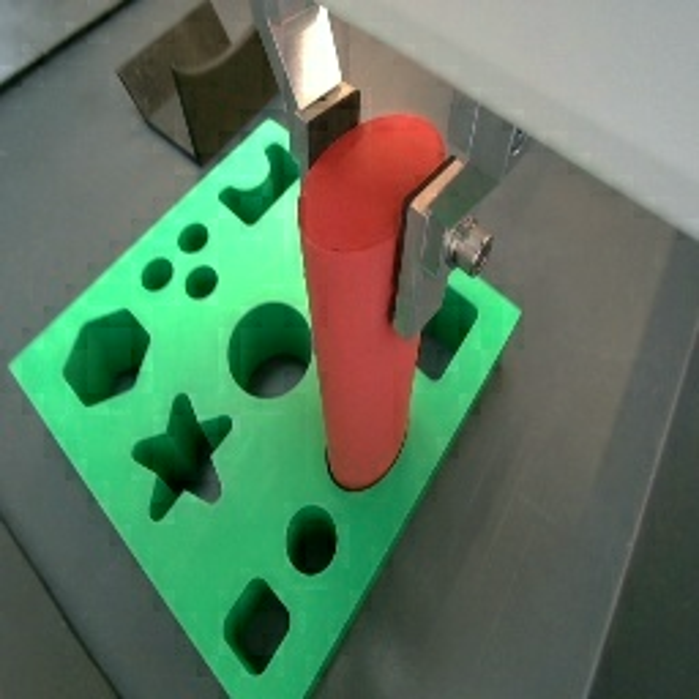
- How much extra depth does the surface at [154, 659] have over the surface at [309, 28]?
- Estimated 11.8 cm.
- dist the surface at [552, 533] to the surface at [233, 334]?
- Best guess: 22.4 cm.
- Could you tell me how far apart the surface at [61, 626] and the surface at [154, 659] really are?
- Looks like 5.4 cm.
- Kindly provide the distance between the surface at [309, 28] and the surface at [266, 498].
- Just about 17.0 cm.
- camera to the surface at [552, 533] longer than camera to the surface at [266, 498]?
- Yes
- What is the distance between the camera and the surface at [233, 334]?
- It's about 27.4 cm away.
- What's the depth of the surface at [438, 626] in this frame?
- About 24.9 cm from the camera.
